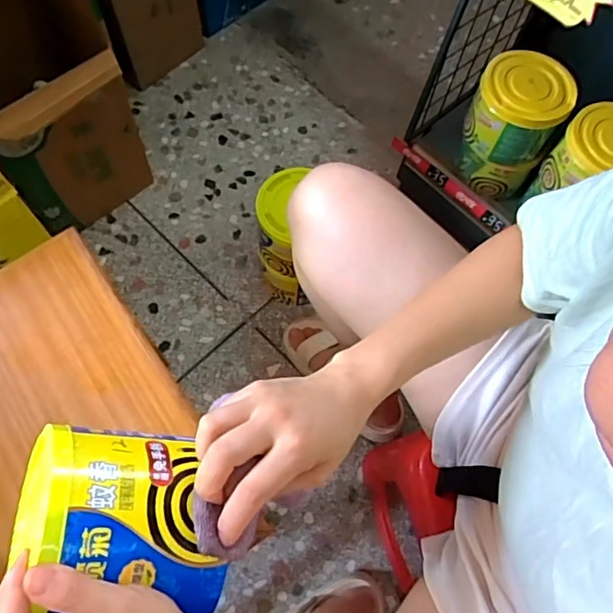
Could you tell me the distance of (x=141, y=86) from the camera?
119.2 centimetres

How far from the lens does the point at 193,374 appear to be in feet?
3.121

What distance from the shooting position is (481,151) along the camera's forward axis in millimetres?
860

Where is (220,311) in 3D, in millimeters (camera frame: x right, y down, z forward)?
(-158, 9, 995)

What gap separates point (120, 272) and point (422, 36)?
0.930m

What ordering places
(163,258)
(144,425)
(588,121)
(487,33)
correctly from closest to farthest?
(144,425) → (588,121) → (487,33) → (163,258)

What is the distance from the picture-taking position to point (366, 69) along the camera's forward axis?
1.268 metres

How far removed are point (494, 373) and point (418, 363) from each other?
20.1cm

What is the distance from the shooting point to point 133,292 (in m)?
1.003

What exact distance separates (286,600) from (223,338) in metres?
0.435

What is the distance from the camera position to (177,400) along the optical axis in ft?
1.666

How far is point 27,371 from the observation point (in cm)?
51.1

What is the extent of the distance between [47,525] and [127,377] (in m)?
0.192

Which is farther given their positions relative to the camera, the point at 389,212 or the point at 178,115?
the point at 178,115

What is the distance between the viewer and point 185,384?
947mm

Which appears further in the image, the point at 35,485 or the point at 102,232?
the point at 102,232

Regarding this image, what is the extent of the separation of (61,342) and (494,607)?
0.485 metres

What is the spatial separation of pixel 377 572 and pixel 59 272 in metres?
0.643

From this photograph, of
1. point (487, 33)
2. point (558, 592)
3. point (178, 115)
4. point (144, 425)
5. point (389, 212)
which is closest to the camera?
point (558, 592)

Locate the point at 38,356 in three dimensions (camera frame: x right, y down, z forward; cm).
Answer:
(-25.6, 4.8, 51.5)

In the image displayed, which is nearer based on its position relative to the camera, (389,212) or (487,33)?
(389,212)

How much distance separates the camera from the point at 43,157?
33.31 inches

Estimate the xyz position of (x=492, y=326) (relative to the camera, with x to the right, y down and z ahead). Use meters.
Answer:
(0.150, 0.016, 0.436)
